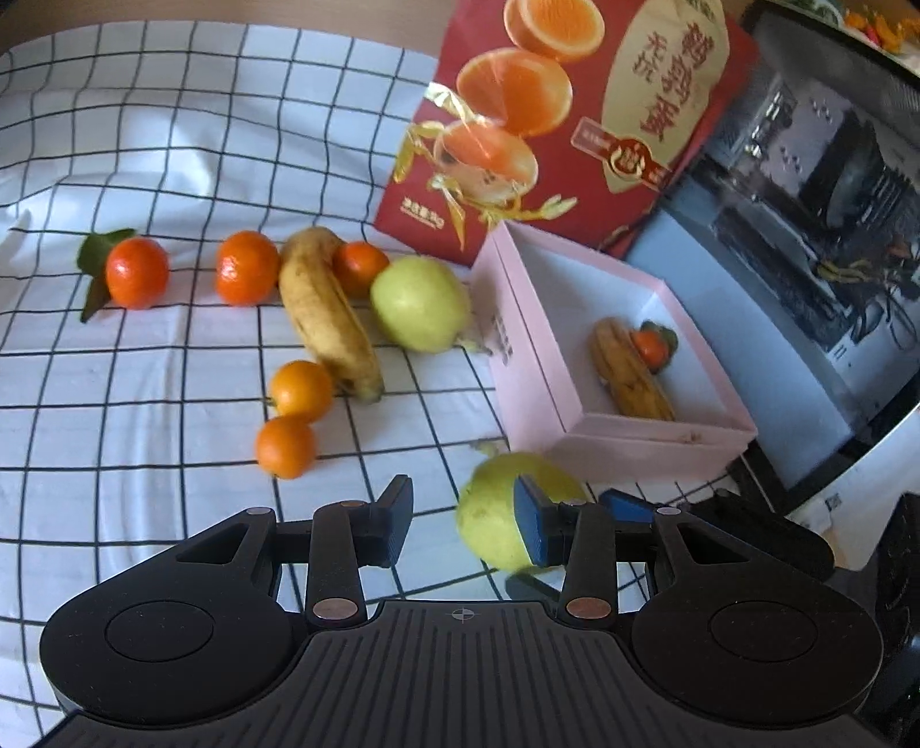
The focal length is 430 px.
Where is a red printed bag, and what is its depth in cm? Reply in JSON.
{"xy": [575, 115], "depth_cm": 28.4}
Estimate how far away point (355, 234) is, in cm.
35.9
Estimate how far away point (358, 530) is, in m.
0.09
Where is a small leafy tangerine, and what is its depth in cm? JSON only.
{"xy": [652, 348], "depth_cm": 36.7}
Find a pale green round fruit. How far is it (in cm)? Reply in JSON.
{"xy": [419, 302], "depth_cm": 25.4}
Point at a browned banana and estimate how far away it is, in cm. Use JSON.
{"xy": [629, 374], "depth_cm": 32.2}
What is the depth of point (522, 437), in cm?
25.6
